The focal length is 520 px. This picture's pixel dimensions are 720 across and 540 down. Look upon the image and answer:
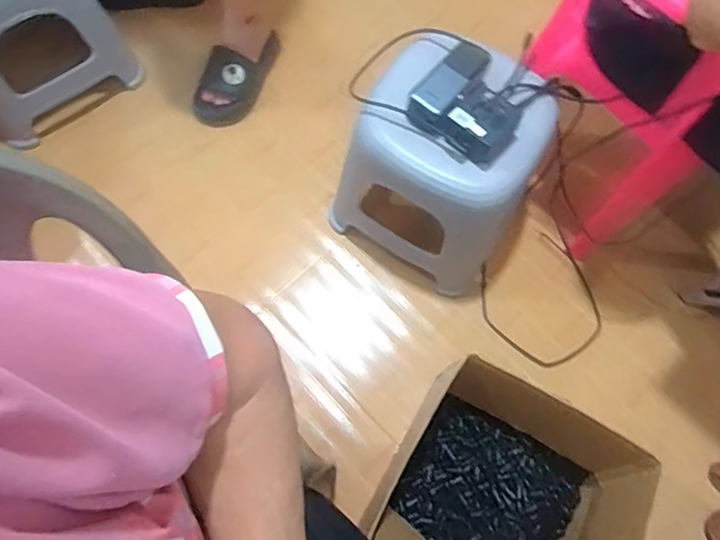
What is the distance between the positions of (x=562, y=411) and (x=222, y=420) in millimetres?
522

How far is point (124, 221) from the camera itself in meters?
0.428

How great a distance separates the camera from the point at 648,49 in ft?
2.407

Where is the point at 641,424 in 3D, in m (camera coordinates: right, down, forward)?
(0.492, 0.269, 0.915)

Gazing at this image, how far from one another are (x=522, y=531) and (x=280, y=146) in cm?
84.2

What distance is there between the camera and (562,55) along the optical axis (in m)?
0.810

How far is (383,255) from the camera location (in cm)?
101.0

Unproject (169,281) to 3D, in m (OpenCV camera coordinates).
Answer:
(-0.109, 0.007, 0.299)

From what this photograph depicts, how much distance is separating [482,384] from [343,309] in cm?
36.1

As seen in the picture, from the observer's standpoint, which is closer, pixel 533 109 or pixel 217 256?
pixel 533 109

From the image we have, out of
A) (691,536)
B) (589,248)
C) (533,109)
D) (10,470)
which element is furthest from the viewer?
(589,248)

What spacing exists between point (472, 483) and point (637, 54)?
2.211ft

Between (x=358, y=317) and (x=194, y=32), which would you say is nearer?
(x=358, y=317)

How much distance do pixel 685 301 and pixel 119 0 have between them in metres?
1.346

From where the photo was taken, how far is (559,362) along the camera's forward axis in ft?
3.141

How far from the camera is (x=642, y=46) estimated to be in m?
0.737

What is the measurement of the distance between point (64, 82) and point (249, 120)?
0.355m

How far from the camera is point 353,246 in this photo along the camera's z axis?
1.011 metres

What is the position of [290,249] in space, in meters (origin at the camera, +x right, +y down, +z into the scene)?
(-0.134, -0.040, 1.018)

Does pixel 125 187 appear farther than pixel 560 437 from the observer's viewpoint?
Yes

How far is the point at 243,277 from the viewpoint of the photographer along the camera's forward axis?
1002 mm

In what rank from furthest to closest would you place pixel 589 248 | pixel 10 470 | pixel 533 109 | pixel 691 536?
pixel 589 248 → pixel 691 536 → pixel 533 109 → pixel 10 470

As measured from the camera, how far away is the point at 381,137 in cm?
74.7
